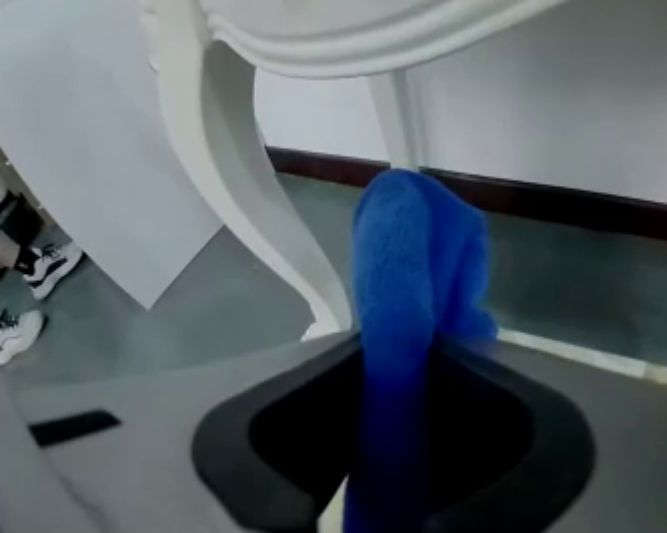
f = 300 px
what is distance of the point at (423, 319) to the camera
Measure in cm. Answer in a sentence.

Along the camera's viewing axis, the point at (423, 319) is 9.9 centimeters out.

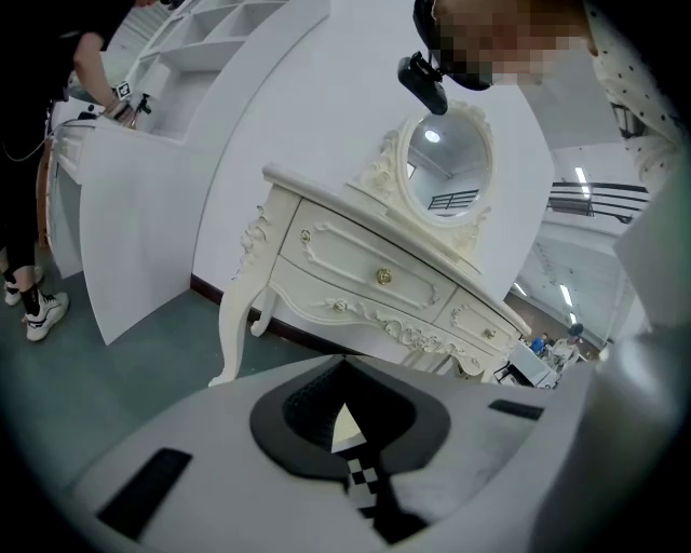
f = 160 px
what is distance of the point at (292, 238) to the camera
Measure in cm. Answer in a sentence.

Along the camera's viewing axis, the point at (292, 238) is 29.0 centimeters out.

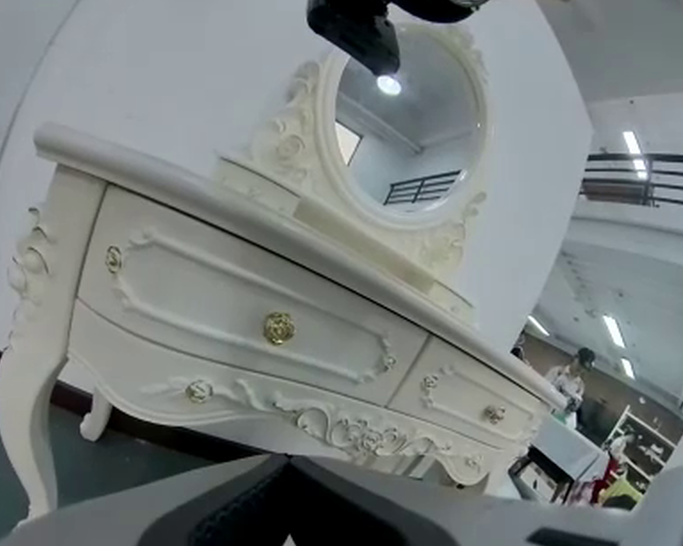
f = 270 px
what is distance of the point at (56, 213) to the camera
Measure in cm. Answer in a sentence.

Along the camera's viewing axis, the point at (56, 213) is 16.4 centimeters out.

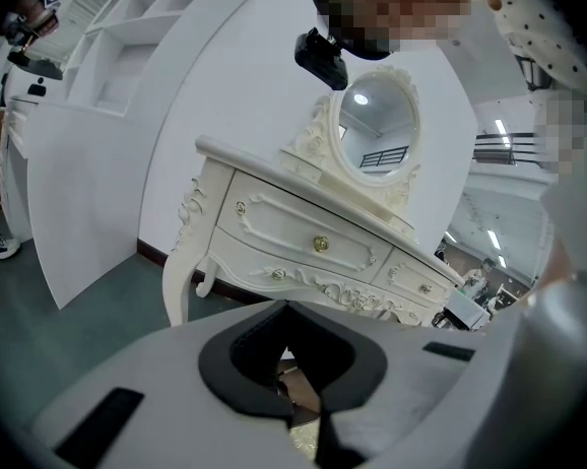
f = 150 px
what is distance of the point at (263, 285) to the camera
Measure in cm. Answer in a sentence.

Along the camera's viewing axis, the point at (263, 285) is 31.2 centimeters out.

